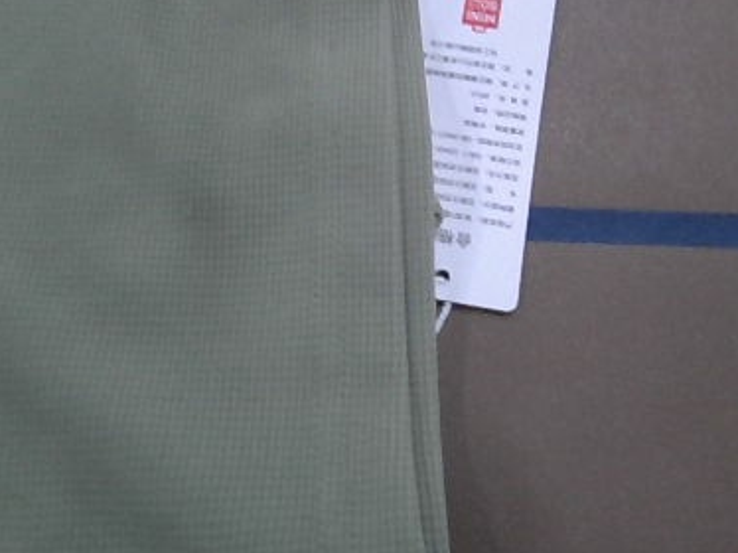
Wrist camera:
1. What's the distance from my viewpoint to point x=300, y=101?
About 247 millimetres from the camera.
2. Please estimate how far point x=62, y=255 lies from point x=699, y=419.
166 millimetres
3. How far away from the viewer does point x=642, y=95 sit?
That's 256 millimetres.
